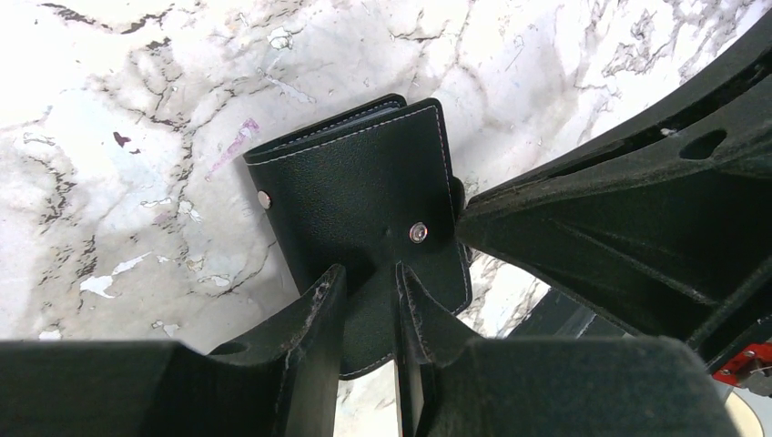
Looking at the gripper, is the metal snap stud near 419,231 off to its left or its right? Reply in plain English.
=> Right!
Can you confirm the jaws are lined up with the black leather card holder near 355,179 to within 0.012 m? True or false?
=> False
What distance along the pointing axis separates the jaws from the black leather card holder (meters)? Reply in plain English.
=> Around 0.023 m to go.
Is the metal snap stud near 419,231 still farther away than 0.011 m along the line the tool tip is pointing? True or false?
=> True
